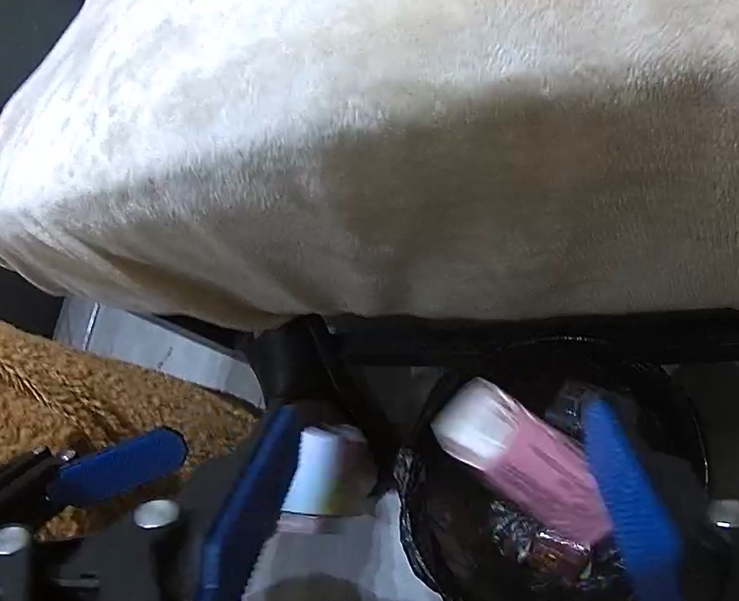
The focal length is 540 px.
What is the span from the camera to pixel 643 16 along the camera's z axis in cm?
9.9

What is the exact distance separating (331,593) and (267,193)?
0.569 m

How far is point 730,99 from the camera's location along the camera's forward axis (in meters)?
0.098

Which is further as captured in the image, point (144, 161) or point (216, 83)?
point (144, 161)

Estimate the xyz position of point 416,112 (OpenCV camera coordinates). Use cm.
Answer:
(1.2, -5.1, 13.9)

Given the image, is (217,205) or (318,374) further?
(318,374)

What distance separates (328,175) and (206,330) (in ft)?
1.735

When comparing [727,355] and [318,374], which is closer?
[727,355]

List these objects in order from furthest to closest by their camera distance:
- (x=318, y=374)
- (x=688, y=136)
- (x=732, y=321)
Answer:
(x=318, y=374) → (x=732, y=321) → (x=688, y=136)

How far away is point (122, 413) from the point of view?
0.316 m

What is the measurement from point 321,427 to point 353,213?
396 mm

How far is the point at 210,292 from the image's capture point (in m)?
0.323

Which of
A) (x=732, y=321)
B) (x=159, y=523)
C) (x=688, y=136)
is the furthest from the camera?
(x=732, y=321)

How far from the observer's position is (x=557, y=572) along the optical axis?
43.7 centimetres

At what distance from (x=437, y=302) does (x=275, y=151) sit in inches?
4.50

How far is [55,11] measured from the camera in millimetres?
1325

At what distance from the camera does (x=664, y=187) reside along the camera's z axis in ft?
0.436

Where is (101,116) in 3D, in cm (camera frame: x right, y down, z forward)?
(-13.7, -8.9, 23.5)

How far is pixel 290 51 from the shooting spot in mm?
158

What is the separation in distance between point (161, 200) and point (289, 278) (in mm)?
74

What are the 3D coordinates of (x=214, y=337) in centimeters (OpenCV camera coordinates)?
(-20.0, 4.8, 67.4)

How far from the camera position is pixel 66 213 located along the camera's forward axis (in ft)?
0.856

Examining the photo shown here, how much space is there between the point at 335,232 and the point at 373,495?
0.478m
